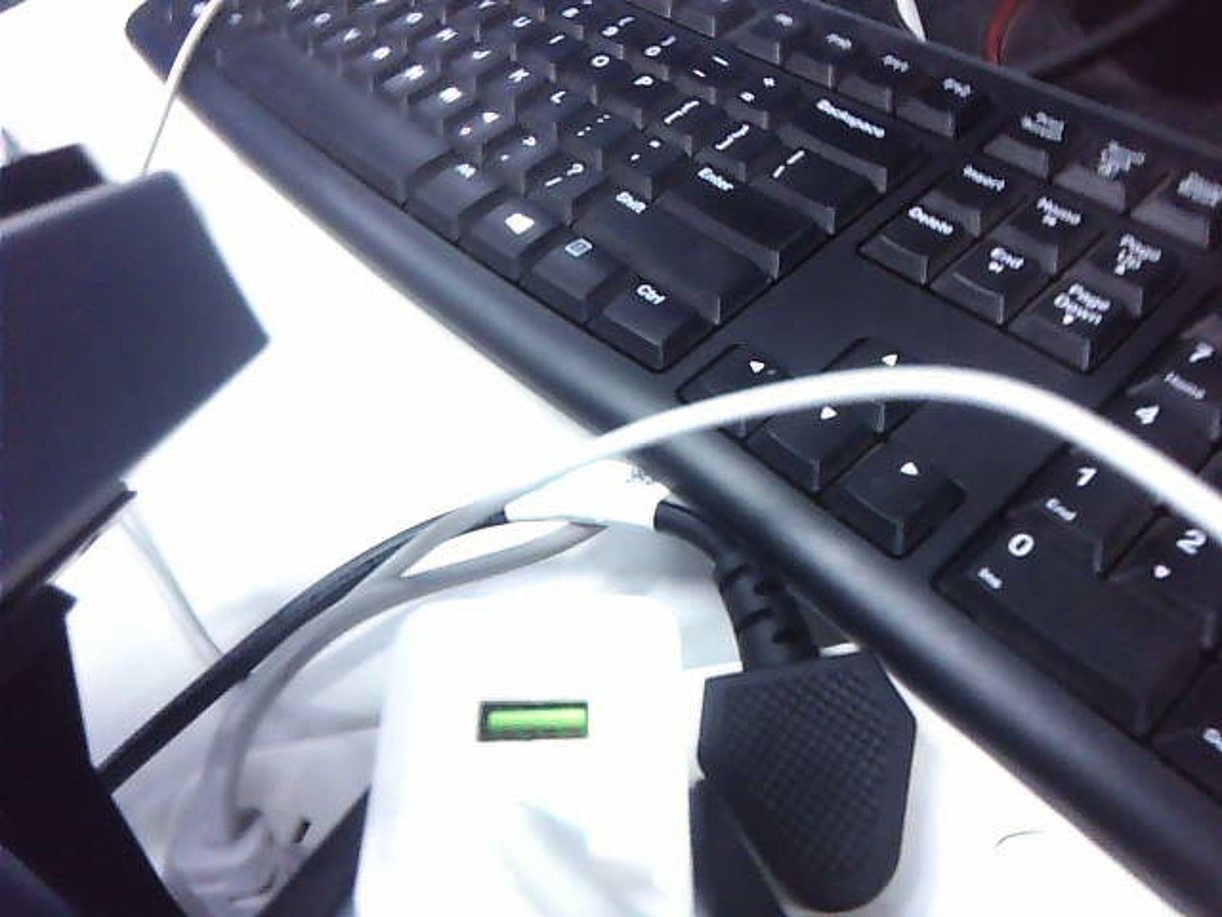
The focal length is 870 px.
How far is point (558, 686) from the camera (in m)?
0.094
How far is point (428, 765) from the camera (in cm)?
9.0
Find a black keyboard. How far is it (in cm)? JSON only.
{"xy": [802, 213], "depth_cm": 20.6}
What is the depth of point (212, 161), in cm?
31.5
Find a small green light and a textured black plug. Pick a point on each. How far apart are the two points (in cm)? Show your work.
Small green light: at (531, 719), depth ≈ 9.2 cm
Textured black plug: at (802, 774), depth ≈ 13.6 cm
Difference in the image plane ≈ 4.4 cm
Depth difference = 13.6 - 9.2 = 4.4 cm
Total distance = sqrt(difference in the image plane^2 + depth difference^2) = sqrt(4.4^2 + 4.4^2) = 6.2 cm
